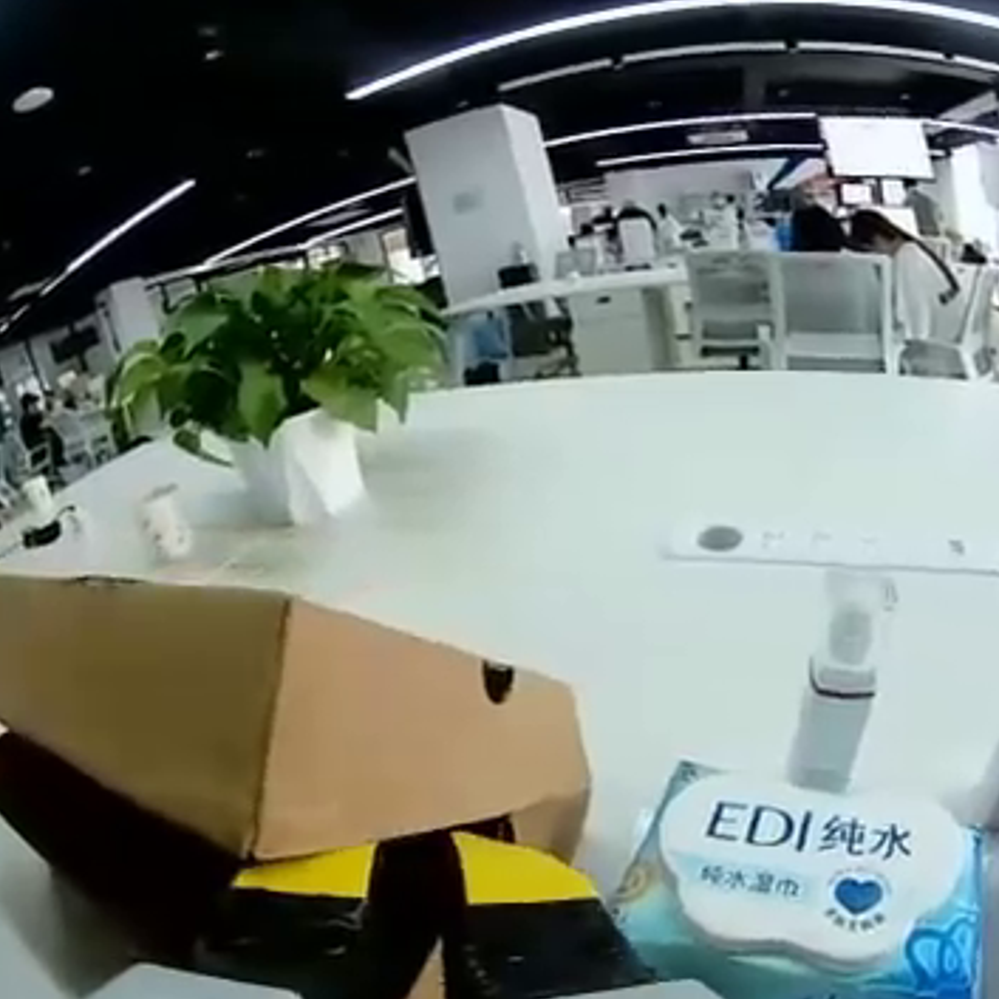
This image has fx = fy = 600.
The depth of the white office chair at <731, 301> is 97.7 in.
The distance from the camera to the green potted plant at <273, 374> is 21.6 in.
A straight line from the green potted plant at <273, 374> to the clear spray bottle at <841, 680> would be 20.7 in long.
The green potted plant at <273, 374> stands 10.5 in high.
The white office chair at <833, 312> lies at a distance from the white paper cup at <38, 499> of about 98.4 in.
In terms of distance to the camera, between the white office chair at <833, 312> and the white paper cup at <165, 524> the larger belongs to the white office chair.
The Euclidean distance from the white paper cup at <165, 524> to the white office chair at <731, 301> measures 112.9 in.
